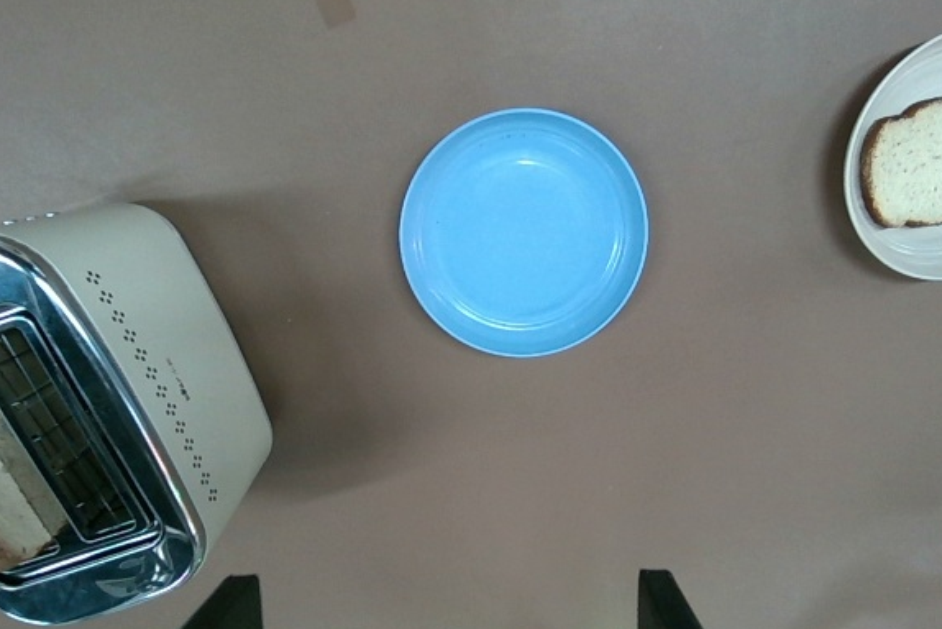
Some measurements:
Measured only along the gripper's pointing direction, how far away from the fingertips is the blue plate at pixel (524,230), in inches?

14.5 in

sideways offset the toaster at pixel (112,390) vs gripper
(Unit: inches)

left: 8.3 in

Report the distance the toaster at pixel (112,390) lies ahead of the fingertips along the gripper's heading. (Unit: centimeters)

20.4 cm

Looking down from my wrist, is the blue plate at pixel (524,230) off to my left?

no

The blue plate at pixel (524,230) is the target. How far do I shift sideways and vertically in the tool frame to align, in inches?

right: 1.3 in; up: 4.8 in

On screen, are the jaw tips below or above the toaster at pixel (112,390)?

below

